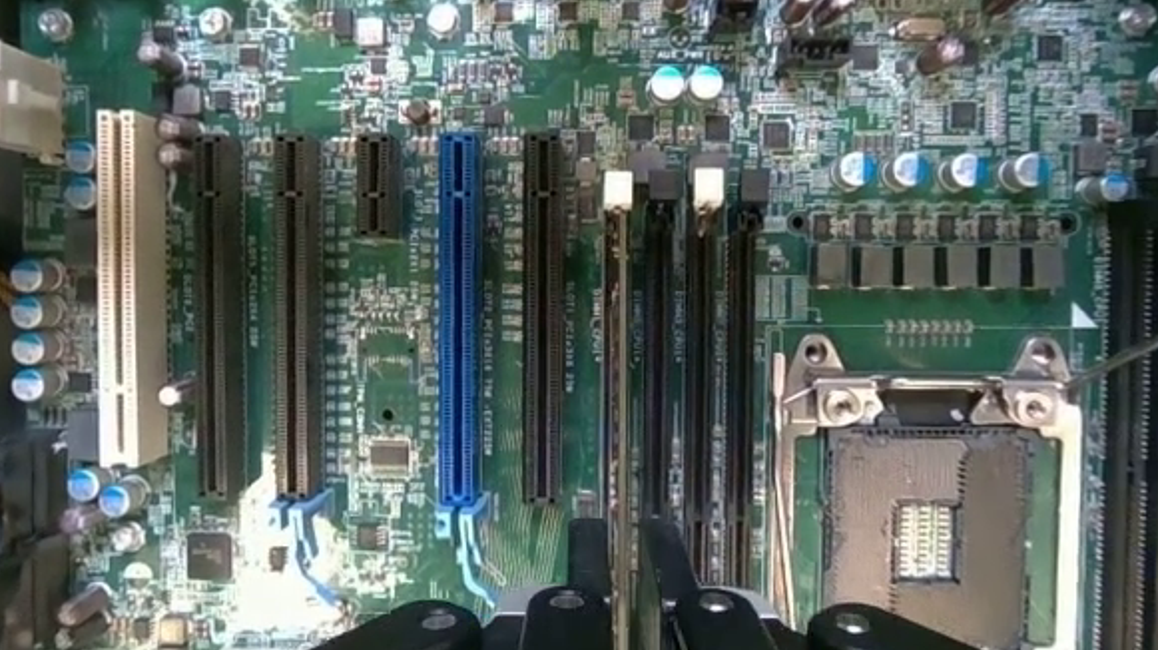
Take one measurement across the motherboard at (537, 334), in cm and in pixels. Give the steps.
Actual span ≈ 26.8 cm
Edges: (47, 360), (1104, 306)
Apparent span = √((1104 - 47)² + (360 - 306)²) = 1058 px
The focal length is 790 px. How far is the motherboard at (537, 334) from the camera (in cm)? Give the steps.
Depth = focal length · actual span / apparent span = 790 · 26.8 / 1058 = 20.0 cm
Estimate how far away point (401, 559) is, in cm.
20.1
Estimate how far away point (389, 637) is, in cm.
9.4
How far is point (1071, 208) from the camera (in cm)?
19.3
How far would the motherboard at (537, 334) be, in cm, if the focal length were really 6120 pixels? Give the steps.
Depth = focal length · actual span / apparent span = 6120 · 26.8 / 1058 = 155.0 cm
